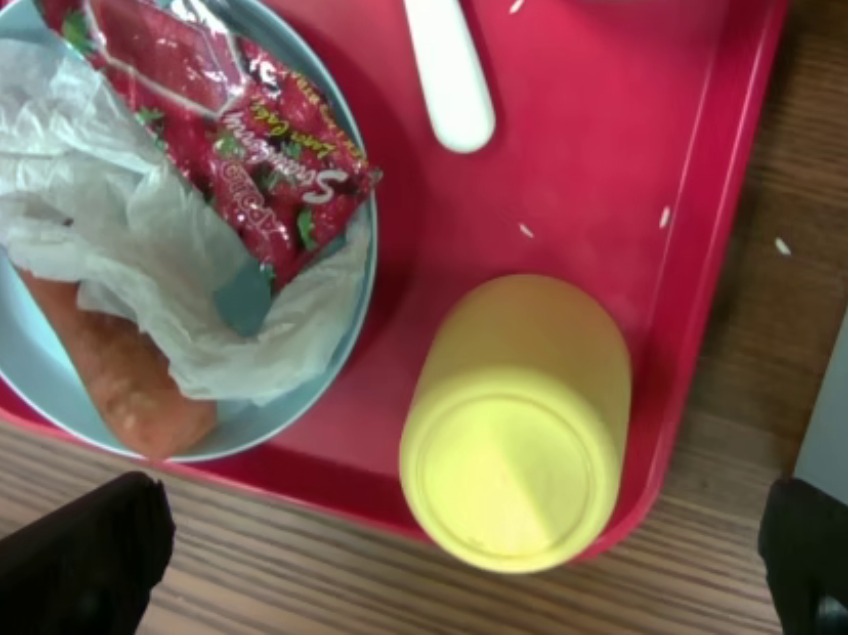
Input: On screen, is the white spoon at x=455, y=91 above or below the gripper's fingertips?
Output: The white spoon at x=455, y=91 appears above the gripper's fingertips in the shot.
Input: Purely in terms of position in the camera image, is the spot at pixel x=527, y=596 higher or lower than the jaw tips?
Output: The spot at pixel x=527, y=596 is lower in the camera image.
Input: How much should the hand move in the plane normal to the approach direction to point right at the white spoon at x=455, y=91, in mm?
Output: 3 mm to the left and 31 mm up, then it's aligned.
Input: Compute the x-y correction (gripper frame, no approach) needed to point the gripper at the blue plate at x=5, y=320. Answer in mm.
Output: The in-plane displacement from the gripper axis to the blue plate at x=5, y=320 amounts to 189 mm to the left and 63 mm down.
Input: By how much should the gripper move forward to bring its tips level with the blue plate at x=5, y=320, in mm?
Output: 164 mm forward.
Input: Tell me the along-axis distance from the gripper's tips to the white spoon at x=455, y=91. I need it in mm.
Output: 159 mm.
